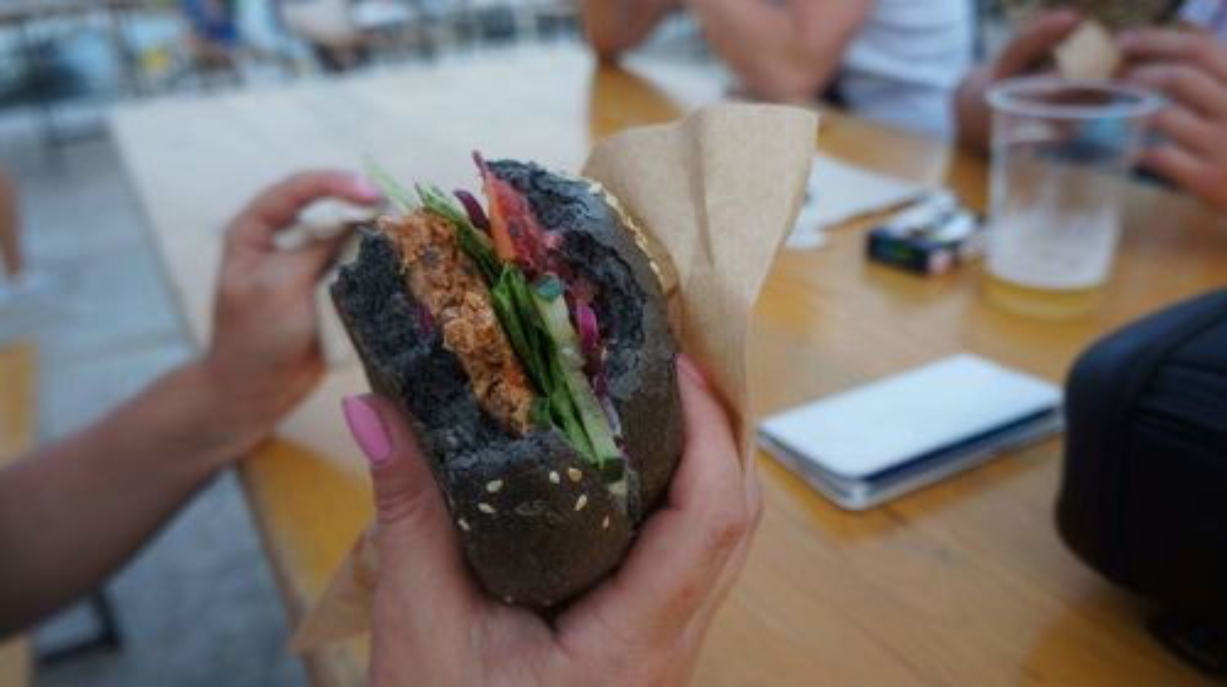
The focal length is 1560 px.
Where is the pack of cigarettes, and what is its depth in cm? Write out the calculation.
Location: (928, 236)
Opposite edges: (867, 246), (982, 229)
Size in the image = sqrt((982 - 867)^2 + (246 - 229)^2) = 116 px
Physical size: about 6.3 cm
Distance from the camera = focal length * physical size / size in the image = 1560 * 6.3 / 116 = 84.7 cm
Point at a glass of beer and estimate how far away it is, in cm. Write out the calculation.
Location: (1058, 187)
Opposite edges: (1034, 312), (1080, 82)
Size in the image = sqrt((1080 - 1034)^2 + (312 - 82)^2) = 235 px
Physical size: about 12.1 cm
Distance from the camera = focal length * physical size / size in the image = 1560 * 12.1 / 235 = 80.3 cm
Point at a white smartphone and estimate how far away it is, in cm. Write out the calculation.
Location: (911, 428)
Opposite edges: (776, 457), (1058, 396)
Size in the image = sqrt((1058 - 776)^2 + (457 - 396)^2) = 289 px
Physical size: about 12.2 cm
Distance from the camera = focal length * physical size / size in the image = 1560 * 12.2 / 289 = 65.9 cm
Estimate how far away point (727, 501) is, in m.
0.490
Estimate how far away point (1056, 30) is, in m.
0.914
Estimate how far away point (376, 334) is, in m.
0.495
